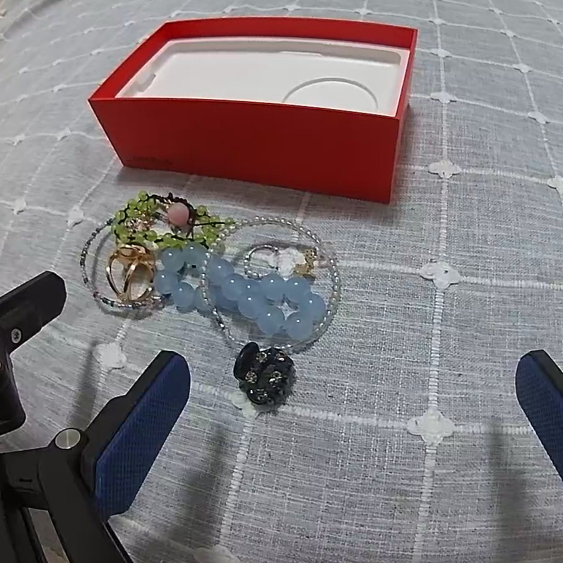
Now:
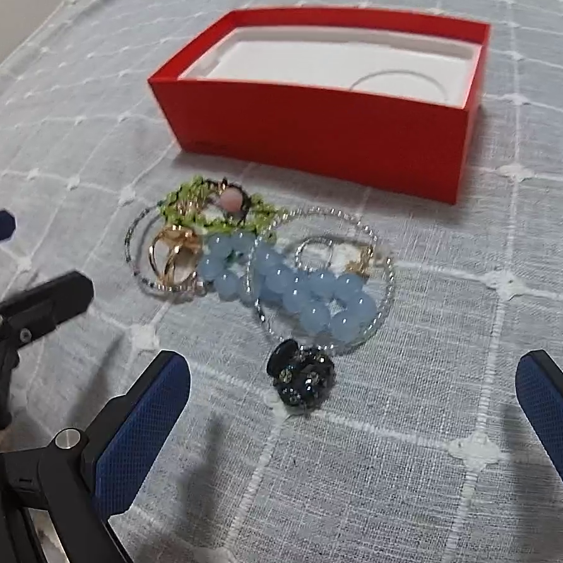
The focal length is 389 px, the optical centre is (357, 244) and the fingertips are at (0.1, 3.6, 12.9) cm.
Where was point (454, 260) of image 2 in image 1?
[392, 256]
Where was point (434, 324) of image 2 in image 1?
[379, 316]
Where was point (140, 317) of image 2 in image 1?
[104, 336]
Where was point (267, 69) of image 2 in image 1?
[202, 82]
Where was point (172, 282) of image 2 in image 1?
[130, 299]
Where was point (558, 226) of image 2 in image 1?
[487, 217]
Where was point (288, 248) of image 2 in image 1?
[236, 257]
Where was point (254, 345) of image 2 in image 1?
[215, 352]
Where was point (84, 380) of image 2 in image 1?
[60, 404]
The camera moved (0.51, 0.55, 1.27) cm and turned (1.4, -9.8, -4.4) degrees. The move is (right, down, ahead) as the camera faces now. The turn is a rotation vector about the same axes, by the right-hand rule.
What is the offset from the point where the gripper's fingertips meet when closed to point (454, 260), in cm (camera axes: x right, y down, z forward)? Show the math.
In image 1: (392, 256)
Lens distortion: small
With the camera's turn undone = (392, 256) rotated by (-1.4, 9.8, 4.4) degrees = (459, 271)
Shift in y = 271 - 260 = 11 px
Pixels from centre = 271 - 244 = 27 px
Depth = (focal length × move down - pixels from centre × move ahead) / shift = (389 × 0.55 - 27 × 1.27) / 11 = (213.95 - 34.29) / 11 = 179.66 / 11 = 16.3 cm
Right of the camera = (x - centre x) × depth / focal length = (454 - 357) × 16.3 / 389 = 4.1 cm
Down from the camera = (y - centre y) × depth / focal length = (260 - 244) × 16.3 / 389 = 0.7 cm
Offset = (right, down, depth) - fingertips = (4.1, 0.7, 16.3) - (0.1, 3.6, 12.9) = (4.0, -2.9, 3.4) cm
Between the fingers? no
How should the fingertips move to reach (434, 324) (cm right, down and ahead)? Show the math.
In image 1: (379, 316)
Lens distortion: small
With the camera's turn undone = (379, 316) rotated by (-1.4, 9.8, 4.4) degrees = (441, 332)
Shift in y = 332 - 324 = 8 px, too small to triangulate
Estimated depth ≈ 15.0 cm
Right of the camera = (x - centre x) × depth / focal length = (434 - 357) × 15.0 / 389 = 3.0 cm
Down from the camera = (y - centre y) × depth / focal length = (324 - 244) × 15.0 / 389 = 3.1 cm
Offset = (right, down, depth) - fingertips = (3.0, 3.1, 15.0) - (0.1, 3.6, 12.9) = (2.9, -0.5, 2.1) cm
Between the fingers? no
